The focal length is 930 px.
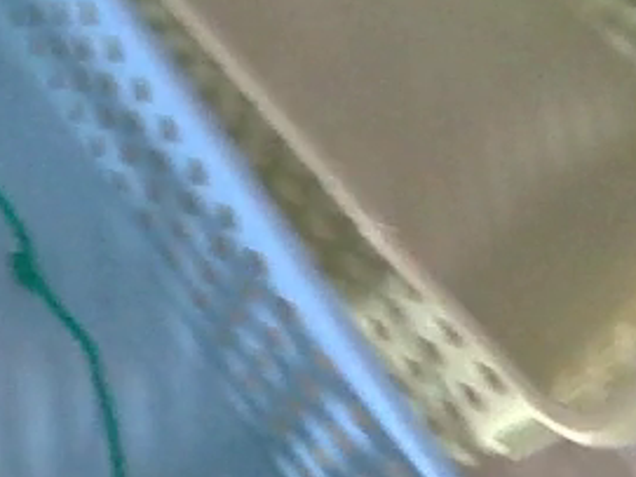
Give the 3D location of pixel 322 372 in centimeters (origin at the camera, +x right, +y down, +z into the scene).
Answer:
(0.1, 3.2, 22.3)

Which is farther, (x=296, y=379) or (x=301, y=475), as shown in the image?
(x=301, y=475)

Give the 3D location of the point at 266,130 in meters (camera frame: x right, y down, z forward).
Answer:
(-0.014, -0.029, 0.252)

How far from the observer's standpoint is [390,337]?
25.9 cm

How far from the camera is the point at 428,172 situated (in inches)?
13.43

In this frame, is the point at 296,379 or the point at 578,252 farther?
the point at 578,252

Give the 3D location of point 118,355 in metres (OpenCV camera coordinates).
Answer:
(-0.061, 0.036, 0.279)

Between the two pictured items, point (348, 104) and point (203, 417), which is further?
point (348, 104)

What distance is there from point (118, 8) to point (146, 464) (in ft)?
0.42

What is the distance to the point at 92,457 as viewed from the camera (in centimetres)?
26.3

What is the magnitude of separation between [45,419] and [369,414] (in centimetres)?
10.6

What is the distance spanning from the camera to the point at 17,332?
0.27m

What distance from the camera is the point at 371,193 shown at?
1.087 feet

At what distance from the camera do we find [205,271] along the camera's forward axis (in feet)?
0.85

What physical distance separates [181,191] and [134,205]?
0.129ft

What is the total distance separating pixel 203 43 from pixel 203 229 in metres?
0.05

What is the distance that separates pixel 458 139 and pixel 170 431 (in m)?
0.16

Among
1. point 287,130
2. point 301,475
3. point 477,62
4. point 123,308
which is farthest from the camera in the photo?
point 477,62

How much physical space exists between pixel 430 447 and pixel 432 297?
37 millimetres

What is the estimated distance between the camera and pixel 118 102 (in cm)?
26.2

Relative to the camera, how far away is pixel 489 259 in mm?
330

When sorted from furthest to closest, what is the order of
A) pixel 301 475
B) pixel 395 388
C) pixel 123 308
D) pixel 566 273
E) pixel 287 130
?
pixel 566 273, pixel 123 308, pixel 301 475, pixel 287 130, pixel 395 388

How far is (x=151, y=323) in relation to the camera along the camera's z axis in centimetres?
28.6
